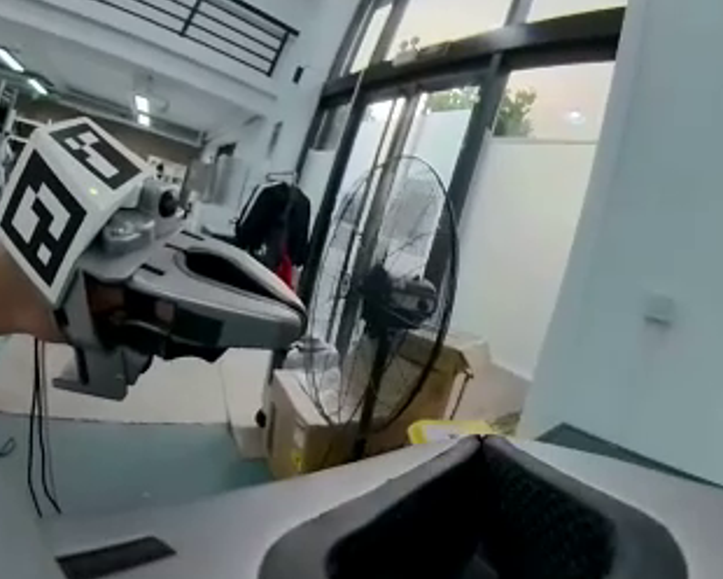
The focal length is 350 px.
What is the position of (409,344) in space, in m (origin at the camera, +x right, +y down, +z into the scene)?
(0.213, 0.255, 1.638)

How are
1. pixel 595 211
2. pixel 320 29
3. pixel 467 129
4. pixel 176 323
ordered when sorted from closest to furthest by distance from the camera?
pixel 176 323, pixel 595 211, pixel 467 129, pixel 320 29

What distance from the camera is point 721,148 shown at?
0.679 metres

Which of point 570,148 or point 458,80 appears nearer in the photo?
point 570,148

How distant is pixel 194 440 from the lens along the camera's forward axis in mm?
1801

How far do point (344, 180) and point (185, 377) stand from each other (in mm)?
2062

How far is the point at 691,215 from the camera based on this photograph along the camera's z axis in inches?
30.24

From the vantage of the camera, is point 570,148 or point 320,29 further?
point 320,29

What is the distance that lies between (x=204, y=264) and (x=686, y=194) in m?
1.274

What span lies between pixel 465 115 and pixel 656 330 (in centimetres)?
183.8

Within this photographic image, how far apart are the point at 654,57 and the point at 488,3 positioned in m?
1.767

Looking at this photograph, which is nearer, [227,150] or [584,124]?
[584,124]

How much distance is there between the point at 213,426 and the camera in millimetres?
1954

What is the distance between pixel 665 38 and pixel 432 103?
1.758m

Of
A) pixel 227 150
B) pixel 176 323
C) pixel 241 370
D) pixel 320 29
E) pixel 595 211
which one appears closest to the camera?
pixel 176 323

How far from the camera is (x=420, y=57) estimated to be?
2470mm

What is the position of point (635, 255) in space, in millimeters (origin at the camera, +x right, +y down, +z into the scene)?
(889, -109, 923)

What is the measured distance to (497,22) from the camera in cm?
196.7

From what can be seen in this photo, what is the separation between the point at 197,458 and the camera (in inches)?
65.71

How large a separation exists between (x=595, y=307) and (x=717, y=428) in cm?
57.0

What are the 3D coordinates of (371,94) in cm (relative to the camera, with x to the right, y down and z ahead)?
(1.2, -180.1, 310.4)

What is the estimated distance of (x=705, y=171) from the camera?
729mm

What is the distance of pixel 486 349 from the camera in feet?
5.579
